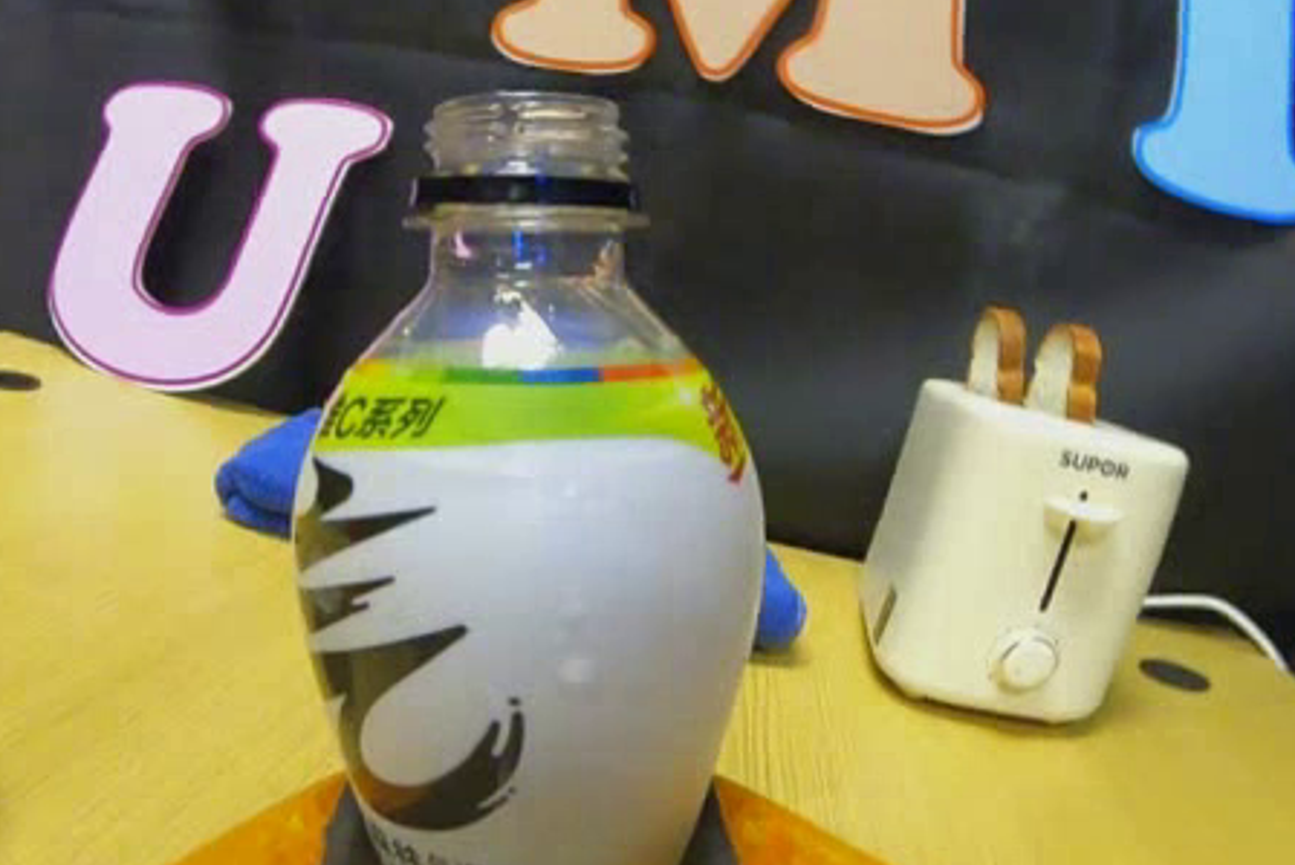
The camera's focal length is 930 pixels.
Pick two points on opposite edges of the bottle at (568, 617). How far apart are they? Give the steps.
Real span ≈ 5.6 cm
Endpoints: (307, 617), (753, 617)
Apparent span = 753 - 307 = 446 px
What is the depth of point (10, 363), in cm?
76.0
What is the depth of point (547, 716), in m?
0.103
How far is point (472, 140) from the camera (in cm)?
11.9
